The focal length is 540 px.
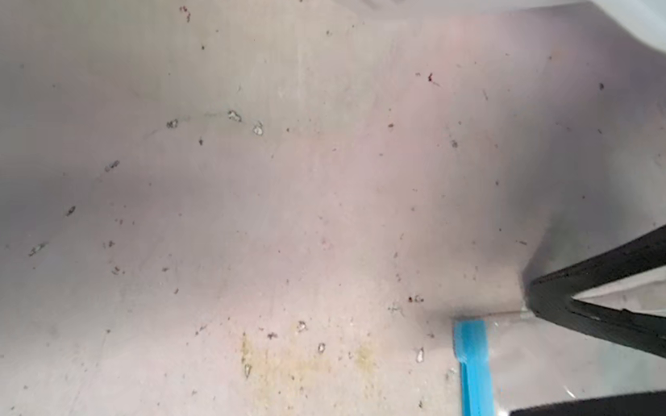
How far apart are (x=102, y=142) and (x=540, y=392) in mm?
201

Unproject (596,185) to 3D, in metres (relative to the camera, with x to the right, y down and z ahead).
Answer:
(0.120, -0.009, 0.267)

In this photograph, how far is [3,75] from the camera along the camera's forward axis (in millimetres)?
143

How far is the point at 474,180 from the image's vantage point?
0.229 metres

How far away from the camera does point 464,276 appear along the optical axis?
0.733 feet

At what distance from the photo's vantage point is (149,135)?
0.534 ft

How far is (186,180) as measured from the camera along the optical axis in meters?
0.168

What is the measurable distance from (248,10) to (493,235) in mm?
130

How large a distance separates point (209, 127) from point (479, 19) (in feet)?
0.418

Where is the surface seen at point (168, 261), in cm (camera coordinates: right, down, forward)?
(-5.2, 1.6, 16.4)

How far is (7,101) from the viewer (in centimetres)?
14.3

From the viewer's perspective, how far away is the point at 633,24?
0.395ft

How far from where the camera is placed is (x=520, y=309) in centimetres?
23.8

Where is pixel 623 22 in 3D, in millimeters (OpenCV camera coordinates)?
(59, -36, 121)

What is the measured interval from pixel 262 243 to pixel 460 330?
0.090m

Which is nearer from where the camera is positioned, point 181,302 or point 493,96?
point 181,302

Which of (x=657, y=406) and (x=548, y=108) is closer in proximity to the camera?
(x=657, y=406)

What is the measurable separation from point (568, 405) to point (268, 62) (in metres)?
0.137

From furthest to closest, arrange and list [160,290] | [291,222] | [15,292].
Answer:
[291,222] → [160,290] → [15,292]

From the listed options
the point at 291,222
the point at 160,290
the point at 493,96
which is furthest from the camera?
the point at 493,96

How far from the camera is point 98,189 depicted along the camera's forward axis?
0.154m

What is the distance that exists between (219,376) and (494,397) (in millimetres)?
119

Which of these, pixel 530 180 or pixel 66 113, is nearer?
pixel 66 113
